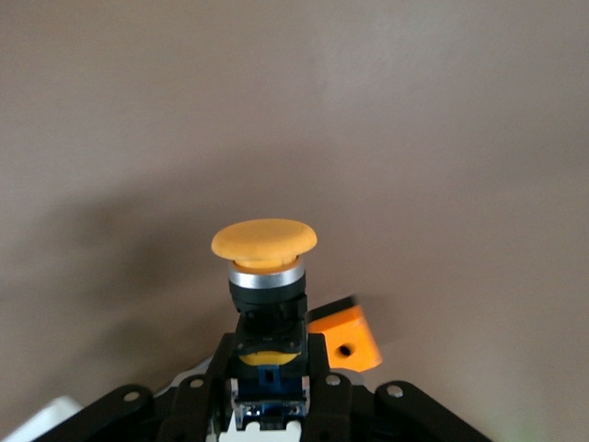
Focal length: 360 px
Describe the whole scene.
A yellow mushroom-shaped button with a silver collar and a black body stands among black parts at the bottom of the view. An orange piece sits just to its right. Behind them is a plain, greyish-beige surface with soft shadows on the left.
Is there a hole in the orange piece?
Yes, there is.
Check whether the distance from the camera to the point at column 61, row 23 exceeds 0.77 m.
No
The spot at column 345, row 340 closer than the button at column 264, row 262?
No
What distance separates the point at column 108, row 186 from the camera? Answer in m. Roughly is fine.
0.47
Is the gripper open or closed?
It isn't clear from this view whether the gripper is open or closed.
